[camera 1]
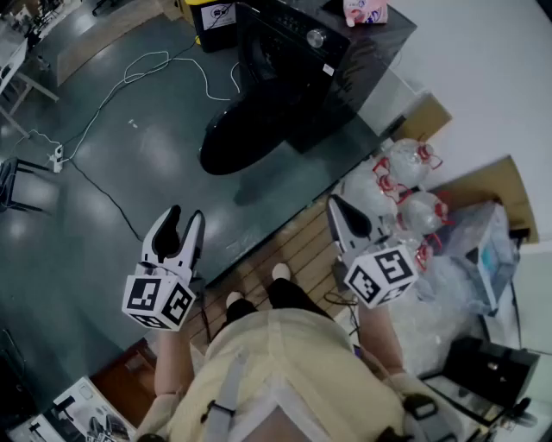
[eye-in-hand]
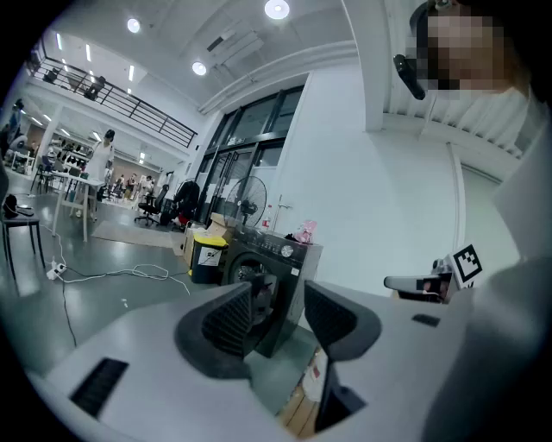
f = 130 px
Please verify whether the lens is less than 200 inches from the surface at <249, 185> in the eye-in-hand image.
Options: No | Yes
Yes
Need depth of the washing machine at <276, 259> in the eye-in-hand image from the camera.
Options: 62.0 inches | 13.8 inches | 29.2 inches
29.2 inches
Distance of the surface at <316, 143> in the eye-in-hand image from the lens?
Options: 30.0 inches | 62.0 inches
62.0 inches
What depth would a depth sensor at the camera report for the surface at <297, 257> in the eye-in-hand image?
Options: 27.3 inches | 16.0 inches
27.3 inches
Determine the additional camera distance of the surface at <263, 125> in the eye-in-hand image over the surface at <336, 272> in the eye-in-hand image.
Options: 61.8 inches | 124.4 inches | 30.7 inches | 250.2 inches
61.8 inches
